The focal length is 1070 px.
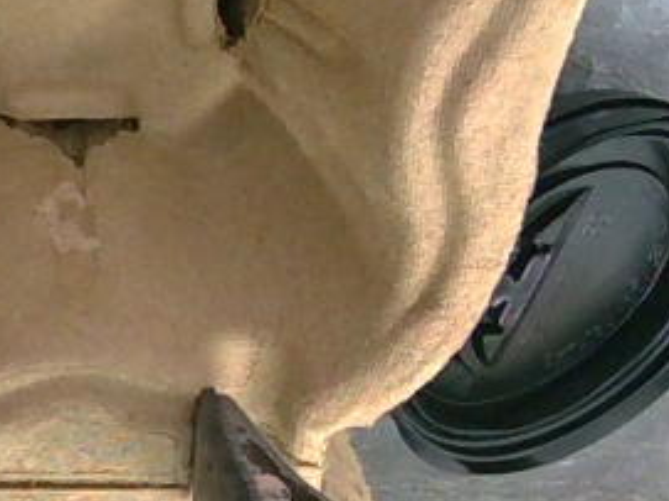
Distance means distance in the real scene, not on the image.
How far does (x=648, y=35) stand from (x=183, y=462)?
0.156 meters

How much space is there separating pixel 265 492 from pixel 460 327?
40 mm

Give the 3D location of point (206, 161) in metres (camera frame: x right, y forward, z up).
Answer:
(-0.019, 0.160, 0.013)

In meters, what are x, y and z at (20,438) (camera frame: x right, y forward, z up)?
(-0.041, 0.136, -0.025)

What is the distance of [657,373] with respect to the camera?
11.02 inches

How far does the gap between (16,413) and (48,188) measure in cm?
3.7

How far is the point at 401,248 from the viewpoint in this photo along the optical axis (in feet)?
0.429

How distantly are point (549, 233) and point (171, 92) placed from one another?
4.16 inches

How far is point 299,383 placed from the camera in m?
0.142

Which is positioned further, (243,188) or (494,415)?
(494,415)

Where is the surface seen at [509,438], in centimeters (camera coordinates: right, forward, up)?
(4.0, 27.4, -4.6)

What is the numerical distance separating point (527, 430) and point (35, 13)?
0.556 ft

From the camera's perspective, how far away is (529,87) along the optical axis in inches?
4.72

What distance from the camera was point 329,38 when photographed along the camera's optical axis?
0.138 meters

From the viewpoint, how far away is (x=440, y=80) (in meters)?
0.120

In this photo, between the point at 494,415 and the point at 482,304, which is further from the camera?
the point at 494,415

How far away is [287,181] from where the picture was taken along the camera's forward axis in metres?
0.150

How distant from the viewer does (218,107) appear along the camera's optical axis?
0.164 m

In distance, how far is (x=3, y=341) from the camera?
0.136 meters
